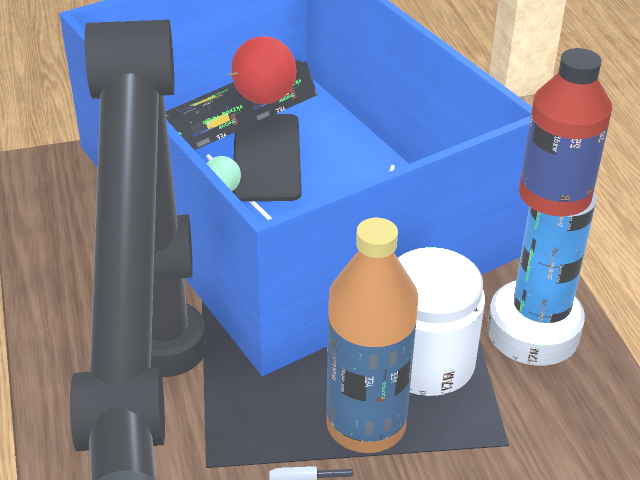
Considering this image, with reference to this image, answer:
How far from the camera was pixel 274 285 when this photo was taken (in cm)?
92.2

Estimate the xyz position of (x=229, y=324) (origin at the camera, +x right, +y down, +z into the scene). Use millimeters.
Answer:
(-83, 77, 1012)

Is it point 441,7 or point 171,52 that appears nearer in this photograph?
point 171,52

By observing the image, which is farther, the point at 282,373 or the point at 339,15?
the point at 339,15

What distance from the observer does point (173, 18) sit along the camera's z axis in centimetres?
119.5

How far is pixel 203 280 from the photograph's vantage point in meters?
1.031

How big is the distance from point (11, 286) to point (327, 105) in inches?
17.03

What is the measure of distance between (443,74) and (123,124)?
1.438 feet

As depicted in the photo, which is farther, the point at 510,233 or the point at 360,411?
the point at 510,233

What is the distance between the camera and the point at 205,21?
1220 millimetres

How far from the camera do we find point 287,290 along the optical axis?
3.069 ft

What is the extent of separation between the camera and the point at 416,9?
309.4 cm

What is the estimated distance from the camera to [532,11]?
260.8 cm

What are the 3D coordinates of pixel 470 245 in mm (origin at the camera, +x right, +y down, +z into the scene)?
(142, 5, 1047)

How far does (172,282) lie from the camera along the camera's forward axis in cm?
92.9

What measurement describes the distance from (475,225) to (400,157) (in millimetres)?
214

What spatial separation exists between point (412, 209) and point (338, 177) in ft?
0.792
